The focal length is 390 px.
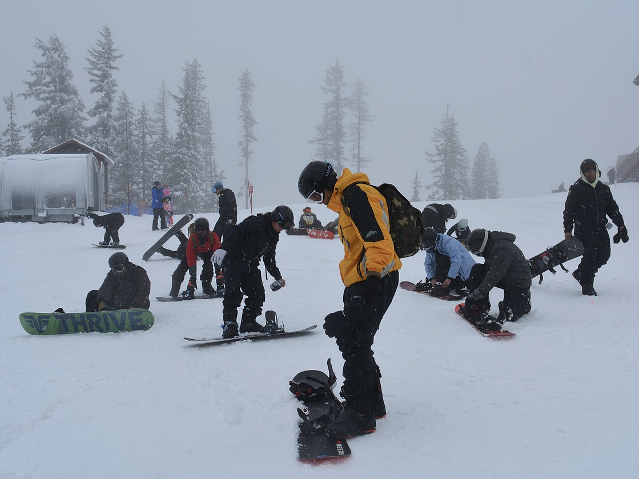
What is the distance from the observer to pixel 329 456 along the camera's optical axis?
103 inches

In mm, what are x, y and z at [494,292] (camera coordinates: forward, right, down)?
(7128, 3214, 966)

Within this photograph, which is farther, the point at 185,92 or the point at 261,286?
the point at 185,92

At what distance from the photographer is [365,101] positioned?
49092mm

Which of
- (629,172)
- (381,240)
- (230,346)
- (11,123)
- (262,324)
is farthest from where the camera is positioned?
(11,123)

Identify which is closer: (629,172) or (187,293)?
(187,293)

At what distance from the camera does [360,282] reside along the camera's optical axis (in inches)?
112

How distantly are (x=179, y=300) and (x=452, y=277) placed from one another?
5.18m

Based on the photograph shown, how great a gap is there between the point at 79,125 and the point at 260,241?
3614 cm

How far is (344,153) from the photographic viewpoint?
155 feet

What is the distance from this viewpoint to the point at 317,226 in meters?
15.9

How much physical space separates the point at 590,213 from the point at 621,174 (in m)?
33.0

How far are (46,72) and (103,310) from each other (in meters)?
37.4

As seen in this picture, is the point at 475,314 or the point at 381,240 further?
the point at 475,314

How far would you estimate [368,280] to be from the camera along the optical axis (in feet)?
9.15

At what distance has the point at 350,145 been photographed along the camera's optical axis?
161 ft

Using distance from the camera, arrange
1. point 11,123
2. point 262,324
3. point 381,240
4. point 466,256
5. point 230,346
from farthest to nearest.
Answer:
point 11,123 > point 466,256 > point 262,324 > point 230,346 > point 381,240

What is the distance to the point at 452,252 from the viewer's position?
23.0 feet

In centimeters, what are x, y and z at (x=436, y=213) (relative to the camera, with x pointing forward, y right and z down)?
(1086, 327, -73)

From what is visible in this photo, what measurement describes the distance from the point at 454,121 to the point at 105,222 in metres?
41.0

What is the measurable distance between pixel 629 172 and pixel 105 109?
40.9 metres

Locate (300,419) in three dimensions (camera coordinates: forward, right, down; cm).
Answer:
(316, -16, 146)

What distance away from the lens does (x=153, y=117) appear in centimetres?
5508
